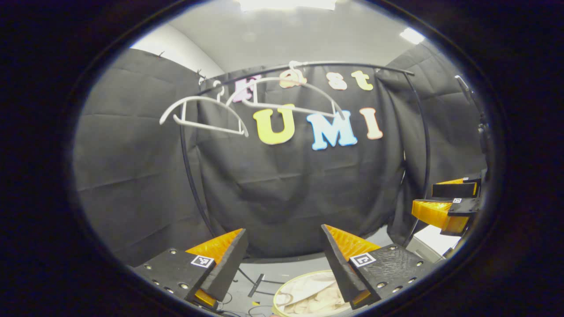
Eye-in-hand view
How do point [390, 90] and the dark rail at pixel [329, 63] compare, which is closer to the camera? the dark rail at pixel [329, 63]
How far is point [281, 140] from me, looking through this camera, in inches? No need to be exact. approximately 38 inches
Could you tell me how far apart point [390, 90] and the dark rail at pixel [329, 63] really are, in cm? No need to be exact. approximately 101 centimeters
